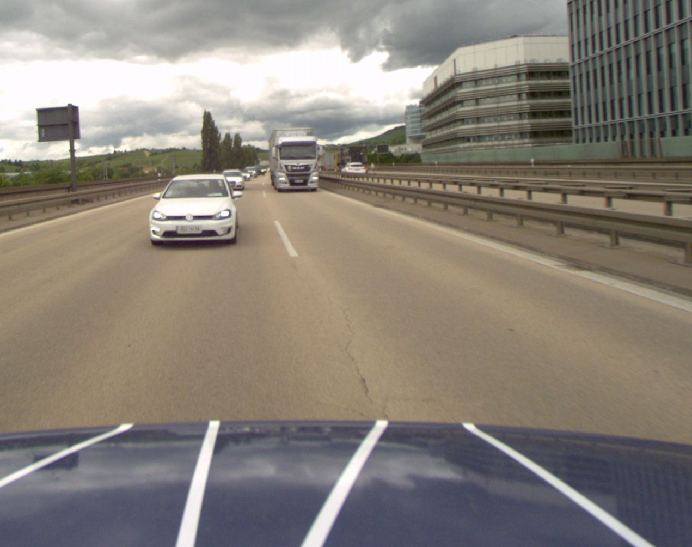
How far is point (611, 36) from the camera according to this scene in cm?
6413

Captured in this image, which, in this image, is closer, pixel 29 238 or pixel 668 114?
pixel 29 238

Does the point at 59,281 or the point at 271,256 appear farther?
the point at 271,256

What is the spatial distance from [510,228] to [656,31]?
56.7 metres

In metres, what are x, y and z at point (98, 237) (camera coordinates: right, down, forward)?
(-6.34, -0.79, 11.67)

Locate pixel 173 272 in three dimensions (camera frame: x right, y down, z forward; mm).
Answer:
(-2839, 40, 7829)

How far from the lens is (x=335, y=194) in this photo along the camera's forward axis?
89.2ft

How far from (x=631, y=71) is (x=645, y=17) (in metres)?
6.03

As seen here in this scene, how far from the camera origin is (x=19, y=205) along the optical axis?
13.3 metres

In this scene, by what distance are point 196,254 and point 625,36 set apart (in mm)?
66659

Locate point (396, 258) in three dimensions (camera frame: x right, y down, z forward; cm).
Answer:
(75, -31, 942)

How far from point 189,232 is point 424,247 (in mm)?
4651

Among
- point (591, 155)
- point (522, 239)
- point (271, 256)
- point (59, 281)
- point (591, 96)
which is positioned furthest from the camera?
point (591, 96)

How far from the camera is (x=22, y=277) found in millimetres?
7232

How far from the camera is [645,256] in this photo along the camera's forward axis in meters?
9.09

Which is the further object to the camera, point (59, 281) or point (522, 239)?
point (522, 239)

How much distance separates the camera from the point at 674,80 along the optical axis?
55.5 m

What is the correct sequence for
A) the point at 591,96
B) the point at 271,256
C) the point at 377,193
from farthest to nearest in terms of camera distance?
the point at 591,96 > the point at 377,193 > the point at 271,256

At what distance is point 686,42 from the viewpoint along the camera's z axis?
53.7 meters

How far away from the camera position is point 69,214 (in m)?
16.4

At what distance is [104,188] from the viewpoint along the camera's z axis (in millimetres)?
25760

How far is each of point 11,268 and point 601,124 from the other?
240 ft

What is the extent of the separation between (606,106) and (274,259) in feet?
227
